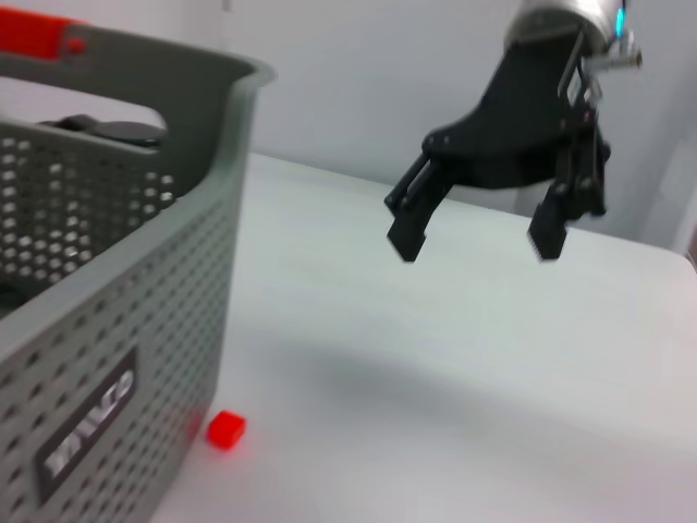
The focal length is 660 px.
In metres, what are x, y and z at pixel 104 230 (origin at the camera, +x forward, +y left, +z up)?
(0.405, 0.144, 0.022)

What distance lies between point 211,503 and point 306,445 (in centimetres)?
6.6

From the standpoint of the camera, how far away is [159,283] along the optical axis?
244mm

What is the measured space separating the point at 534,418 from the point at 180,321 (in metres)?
0.253

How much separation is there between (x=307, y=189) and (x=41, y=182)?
38.5cm

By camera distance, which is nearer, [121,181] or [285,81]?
[121,181]

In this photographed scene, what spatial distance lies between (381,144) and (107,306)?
65.5 centimetres

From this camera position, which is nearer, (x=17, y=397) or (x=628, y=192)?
(x=17, y=397)

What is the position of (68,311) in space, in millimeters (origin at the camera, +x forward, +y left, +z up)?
(172, 70, -11)

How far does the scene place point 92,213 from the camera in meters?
0.400

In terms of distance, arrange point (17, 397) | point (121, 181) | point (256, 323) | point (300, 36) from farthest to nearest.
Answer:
point (300, 36), point (256, 323), point (121, 181), point (17, 397)

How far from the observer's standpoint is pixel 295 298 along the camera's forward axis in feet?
1.713

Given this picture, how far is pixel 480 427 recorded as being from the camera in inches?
16.15

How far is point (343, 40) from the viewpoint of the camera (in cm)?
79.1

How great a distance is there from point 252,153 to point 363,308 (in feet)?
1.341

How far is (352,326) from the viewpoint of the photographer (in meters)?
0.497

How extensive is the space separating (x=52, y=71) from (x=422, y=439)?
296 mm

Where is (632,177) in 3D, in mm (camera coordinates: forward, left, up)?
(861, -373, 115)

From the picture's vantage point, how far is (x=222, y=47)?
816 millimetres

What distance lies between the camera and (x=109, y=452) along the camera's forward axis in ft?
0.773

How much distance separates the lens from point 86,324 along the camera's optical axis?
19.7 centimetres

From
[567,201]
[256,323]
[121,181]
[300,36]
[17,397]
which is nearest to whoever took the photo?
[17,397]
